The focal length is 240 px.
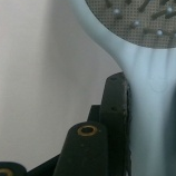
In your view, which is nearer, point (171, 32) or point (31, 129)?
point (171, 32)

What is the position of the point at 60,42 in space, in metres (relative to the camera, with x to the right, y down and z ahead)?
(-0.018, -0.031, 0.169)

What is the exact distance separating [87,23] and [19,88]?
91mm

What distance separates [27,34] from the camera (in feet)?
0.570

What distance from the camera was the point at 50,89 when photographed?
16.4 centimetres

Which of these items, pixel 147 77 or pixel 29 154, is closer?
pixel 147 77

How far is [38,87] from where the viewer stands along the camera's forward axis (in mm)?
166

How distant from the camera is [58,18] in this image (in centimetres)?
17.2

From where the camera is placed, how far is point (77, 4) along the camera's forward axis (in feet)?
0.300

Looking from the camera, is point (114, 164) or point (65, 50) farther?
point (65, 50)

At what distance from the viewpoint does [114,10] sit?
0.089 m

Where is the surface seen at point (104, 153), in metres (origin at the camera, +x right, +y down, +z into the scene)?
(0.004, 0.016, 0.062)

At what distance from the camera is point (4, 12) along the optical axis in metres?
0.179

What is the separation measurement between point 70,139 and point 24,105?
103mm

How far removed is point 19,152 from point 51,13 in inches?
3.68

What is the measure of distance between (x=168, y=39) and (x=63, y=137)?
0.317 ft

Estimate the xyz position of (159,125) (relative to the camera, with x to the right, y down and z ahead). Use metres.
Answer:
(0.026, 0.013, 0.085)

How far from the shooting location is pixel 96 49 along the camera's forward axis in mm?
164

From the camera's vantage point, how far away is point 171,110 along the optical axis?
0.284 ft

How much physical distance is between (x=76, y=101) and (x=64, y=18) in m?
0.059

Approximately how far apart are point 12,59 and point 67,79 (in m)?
0.040
